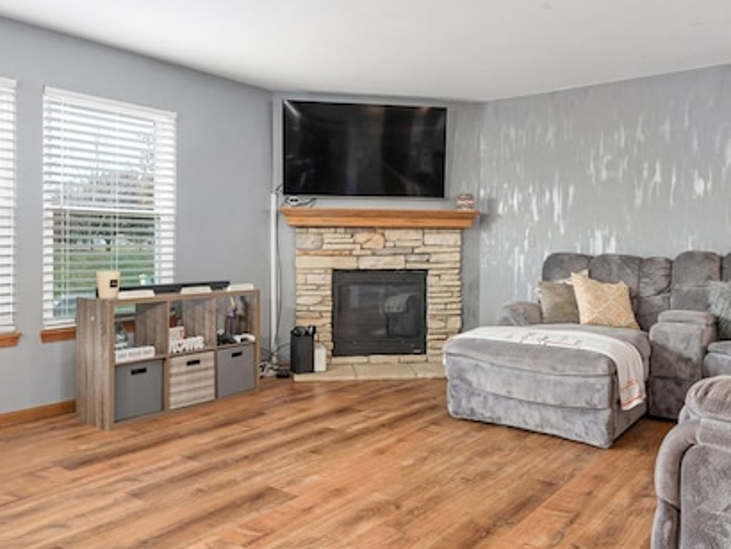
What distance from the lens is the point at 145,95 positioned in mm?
4533

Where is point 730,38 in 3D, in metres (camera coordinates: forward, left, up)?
(3.61, -2.34, 1.52)

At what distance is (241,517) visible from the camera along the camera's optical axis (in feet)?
8.32

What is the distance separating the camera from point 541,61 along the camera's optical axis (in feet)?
14.1

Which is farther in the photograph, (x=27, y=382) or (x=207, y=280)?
(x=207, y=280)

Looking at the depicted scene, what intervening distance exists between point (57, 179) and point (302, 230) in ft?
6.29

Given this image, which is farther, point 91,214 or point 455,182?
point 455,182

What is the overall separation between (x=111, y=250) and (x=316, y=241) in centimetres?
164

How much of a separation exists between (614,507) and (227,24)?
11.0 ft

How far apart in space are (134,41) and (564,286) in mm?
3441

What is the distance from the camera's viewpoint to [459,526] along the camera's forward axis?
7.76 ft

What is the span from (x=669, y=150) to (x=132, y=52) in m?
4.04

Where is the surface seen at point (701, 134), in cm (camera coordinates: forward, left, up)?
(433, -256, 106)

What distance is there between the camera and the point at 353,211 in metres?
5.30

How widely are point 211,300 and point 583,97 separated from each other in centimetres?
340

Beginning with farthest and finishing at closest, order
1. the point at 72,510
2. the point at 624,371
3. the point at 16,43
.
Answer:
the point at 16,43
the point at 624,371
the point at 72,510

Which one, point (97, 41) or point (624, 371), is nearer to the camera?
point (624, 371)

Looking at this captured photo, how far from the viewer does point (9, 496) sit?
113 inches

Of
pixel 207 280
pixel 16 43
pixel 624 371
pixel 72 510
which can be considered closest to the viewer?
pixel 72 510

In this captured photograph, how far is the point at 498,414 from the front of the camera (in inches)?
141

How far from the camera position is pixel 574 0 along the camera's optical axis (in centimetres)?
313

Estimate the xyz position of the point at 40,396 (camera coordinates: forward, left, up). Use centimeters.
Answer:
(411, 199, -74)

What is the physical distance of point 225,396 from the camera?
4501 millimetres
